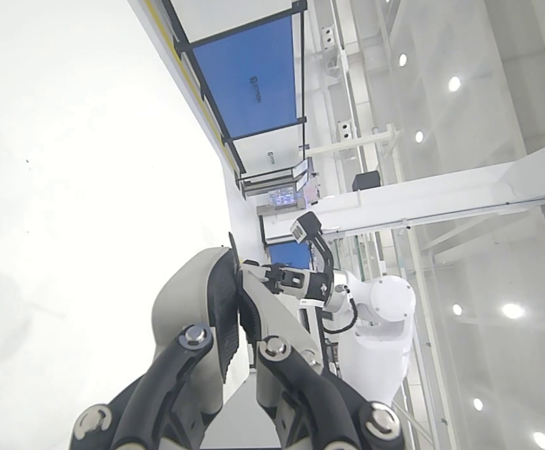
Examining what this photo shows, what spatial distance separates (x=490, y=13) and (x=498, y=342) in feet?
13.072

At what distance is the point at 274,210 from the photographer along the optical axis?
3954 millimetres

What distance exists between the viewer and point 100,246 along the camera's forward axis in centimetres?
23.8

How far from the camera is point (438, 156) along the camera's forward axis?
14.487ft

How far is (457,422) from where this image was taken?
4.093m

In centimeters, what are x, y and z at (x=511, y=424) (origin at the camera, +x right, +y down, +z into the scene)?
(300.6, 257.0, 378.6)

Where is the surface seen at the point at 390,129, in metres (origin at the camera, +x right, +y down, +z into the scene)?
(1.568, -1.253, 4.475)

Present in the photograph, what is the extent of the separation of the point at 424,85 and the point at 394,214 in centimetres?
218.5

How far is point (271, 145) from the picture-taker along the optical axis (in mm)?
2944

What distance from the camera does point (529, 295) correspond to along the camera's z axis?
3801 millimetres

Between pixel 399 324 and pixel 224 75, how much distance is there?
2.248m

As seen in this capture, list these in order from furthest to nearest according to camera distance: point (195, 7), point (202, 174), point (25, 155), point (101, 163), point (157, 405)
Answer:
1. point (195, 7)
2. point (202, 174)
3. point (101, 163)
4. point (25, 155)
5. point (157, 405)

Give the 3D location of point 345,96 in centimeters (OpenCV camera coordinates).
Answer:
(104.5, -187.9, 488.6)

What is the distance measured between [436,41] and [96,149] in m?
5.381

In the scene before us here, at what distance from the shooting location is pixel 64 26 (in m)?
0.250

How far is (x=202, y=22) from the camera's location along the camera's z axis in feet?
6.406

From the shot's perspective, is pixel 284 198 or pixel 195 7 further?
pixel 284 198

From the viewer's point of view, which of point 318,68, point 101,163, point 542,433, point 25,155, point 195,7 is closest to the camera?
point 25,155

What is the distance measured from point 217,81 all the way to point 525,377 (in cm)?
478.7

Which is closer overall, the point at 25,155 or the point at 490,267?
the point at 25,155

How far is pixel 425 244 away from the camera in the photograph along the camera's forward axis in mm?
4673

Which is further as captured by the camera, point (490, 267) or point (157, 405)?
point (490, 267)

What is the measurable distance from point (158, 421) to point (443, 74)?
5.282 m
